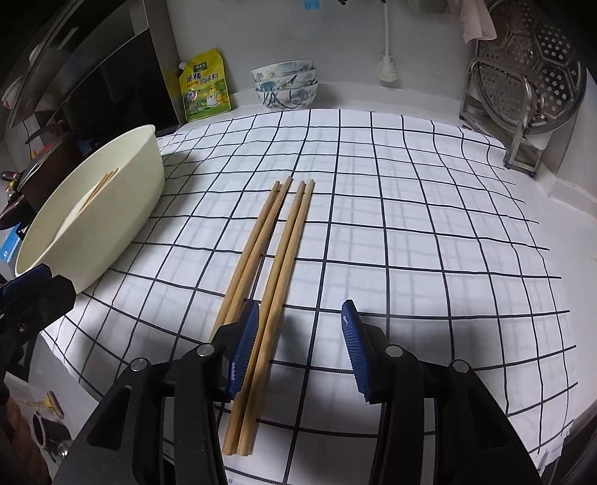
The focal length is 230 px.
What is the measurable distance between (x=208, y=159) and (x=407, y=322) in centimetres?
31.8

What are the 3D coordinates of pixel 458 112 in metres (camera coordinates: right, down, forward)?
(0.365, -0.328, 0.358)

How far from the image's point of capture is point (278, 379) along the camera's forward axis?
0.122 m

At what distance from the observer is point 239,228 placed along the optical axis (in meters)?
0.201

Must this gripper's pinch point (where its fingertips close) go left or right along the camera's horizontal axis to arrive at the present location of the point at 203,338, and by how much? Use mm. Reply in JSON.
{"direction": "left", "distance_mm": 68}

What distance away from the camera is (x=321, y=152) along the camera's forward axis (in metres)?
0.269

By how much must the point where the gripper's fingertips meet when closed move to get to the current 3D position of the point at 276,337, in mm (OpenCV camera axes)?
(-16, 16, 11)

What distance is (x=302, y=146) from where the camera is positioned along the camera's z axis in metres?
0.283

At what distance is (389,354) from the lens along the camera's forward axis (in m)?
0.073

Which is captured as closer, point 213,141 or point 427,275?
point 427,275

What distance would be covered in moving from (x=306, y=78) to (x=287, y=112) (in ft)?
0.254

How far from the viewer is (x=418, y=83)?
34.6 cm

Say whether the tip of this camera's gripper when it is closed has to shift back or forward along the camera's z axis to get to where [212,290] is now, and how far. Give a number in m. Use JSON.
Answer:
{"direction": "forward", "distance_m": 0.034}

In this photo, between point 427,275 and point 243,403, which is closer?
point 243,403

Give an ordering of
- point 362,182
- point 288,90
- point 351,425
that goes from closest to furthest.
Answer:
point 351,425
point 362,182
point 288,90

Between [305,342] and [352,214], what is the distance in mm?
117

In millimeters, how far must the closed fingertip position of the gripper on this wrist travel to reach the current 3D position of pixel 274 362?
34

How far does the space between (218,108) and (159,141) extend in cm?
16.0

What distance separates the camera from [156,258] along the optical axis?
189 millimetres

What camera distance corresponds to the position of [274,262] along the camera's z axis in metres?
0.171

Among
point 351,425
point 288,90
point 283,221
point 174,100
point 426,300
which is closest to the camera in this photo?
point 351,425

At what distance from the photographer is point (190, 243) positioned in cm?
19.6

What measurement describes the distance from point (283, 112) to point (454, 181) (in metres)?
0.277

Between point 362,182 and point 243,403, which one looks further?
point 362,182

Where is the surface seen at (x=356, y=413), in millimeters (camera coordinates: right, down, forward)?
(32, 90, 104)

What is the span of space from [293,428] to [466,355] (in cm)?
11.8

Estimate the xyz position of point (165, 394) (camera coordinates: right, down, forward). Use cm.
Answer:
(-5.0, 5.2, 6.3)
